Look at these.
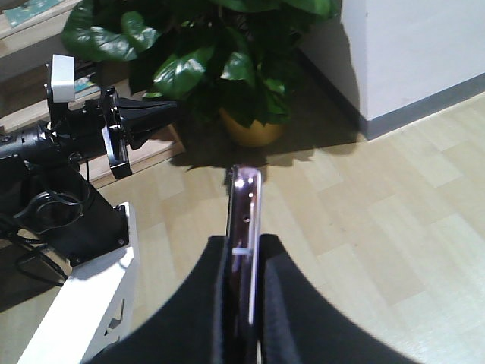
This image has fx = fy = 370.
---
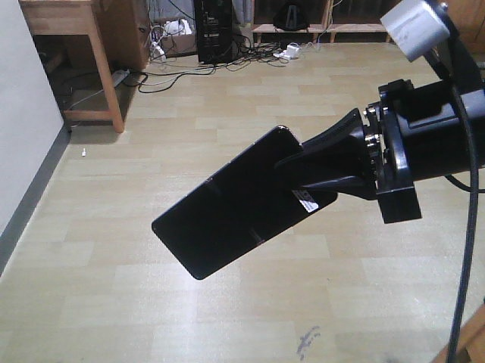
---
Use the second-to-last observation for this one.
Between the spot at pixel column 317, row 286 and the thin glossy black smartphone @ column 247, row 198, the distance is 1.2 meters.
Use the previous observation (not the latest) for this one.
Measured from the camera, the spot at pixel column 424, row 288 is 1.2 meters away.
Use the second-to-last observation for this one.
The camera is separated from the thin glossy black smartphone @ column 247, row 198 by 0.1 meters.
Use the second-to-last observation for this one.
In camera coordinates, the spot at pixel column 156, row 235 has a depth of 1.6 meters.
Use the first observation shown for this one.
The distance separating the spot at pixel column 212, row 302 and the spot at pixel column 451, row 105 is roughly 1.8 meters.
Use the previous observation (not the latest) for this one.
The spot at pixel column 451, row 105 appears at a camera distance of 1.6 meters.
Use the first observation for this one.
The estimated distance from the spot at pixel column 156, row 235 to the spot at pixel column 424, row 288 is 1.0 meters.
